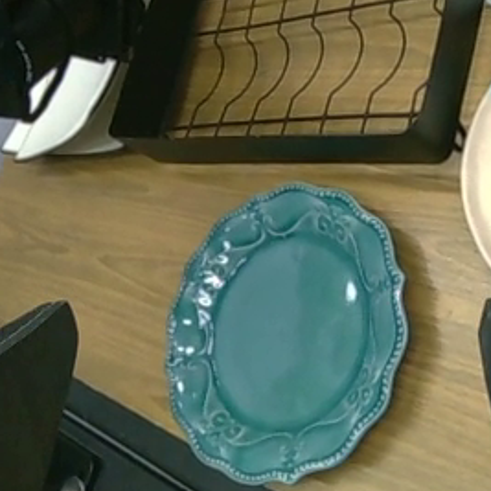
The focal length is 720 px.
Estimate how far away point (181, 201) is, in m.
0.62
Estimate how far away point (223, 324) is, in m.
0.54
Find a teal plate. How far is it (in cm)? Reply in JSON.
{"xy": [298, 383], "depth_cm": 48.4}
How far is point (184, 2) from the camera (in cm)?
63.8
